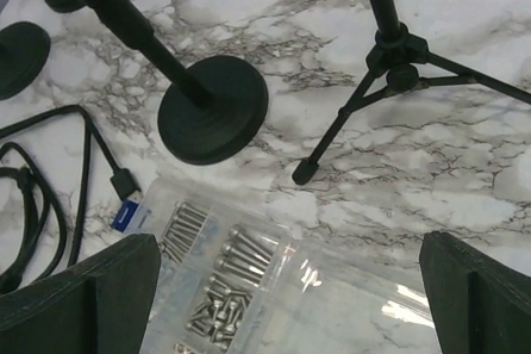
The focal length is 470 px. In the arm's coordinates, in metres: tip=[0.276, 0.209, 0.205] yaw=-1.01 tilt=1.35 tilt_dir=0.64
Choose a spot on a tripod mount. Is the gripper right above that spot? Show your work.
Tripod mount: at (395, 55)
Spot straight below the gripper: (396, 333)
Offset right in the picture ≈ 0.028 m
Offset up in the picture ≈ 0.169 m
Picture right, in the arm's axes = (cos(yaw), sin(yaw)) = (cos(-1.01), sin(-1.01)) = (0.532, -0.847)
Picture up, in the arm's axes = (-sin(yaw), cos(yaw)) = (0.847, 0.532)
Move = offset right × picture right + offset up × picture up = 0.028 × (0.532, -0.847) + 0.169 × (0.847, 0.532) = (0.158, 0.066) m
New position = tip + move = (0.276, 0.209) + (0.158, 0.066) = (0.434, 0.275) m
Distance to move = √(0.158² + 0.066²) = 0.171 m
Lined up (within 0.02 m)? 0.171 ≥ 0.02, so no
